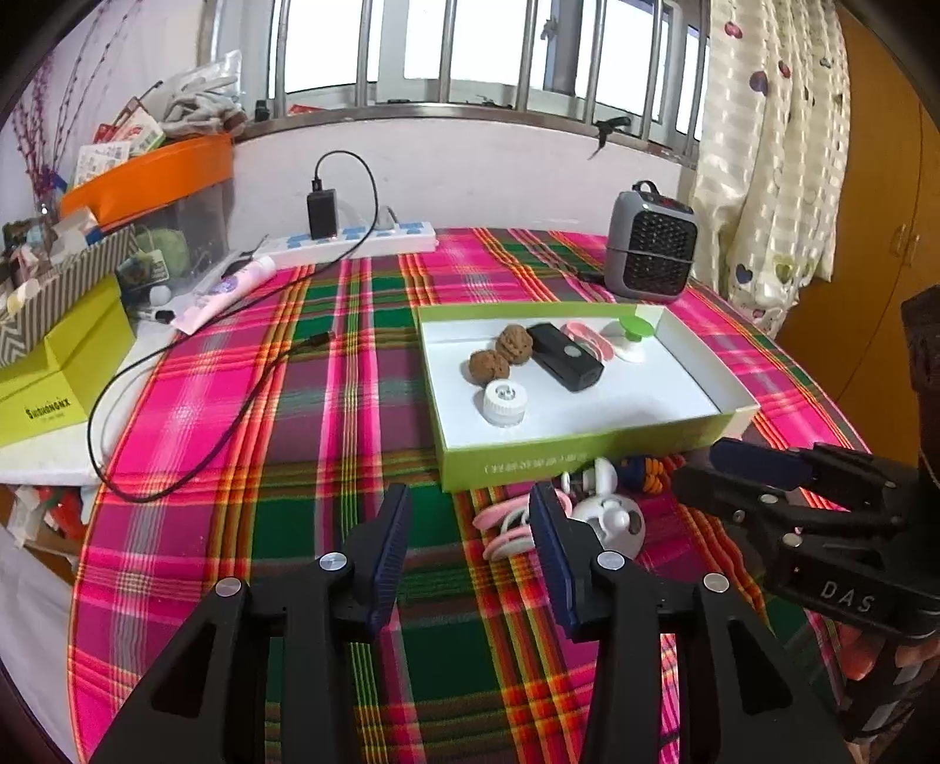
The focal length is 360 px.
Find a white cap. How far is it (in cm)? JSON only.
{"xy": [504, 399], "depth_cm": 21.8}
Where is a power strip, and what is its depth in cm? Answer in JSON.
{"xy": [409, 237], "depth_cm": 43.5}
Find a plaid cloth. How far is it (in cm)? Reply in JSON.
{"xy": [471, 674], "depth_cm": 12.1}
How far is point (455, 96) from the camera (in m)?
0.464
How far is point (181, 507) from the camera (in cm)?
16.0
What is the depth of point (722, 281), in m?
0.681
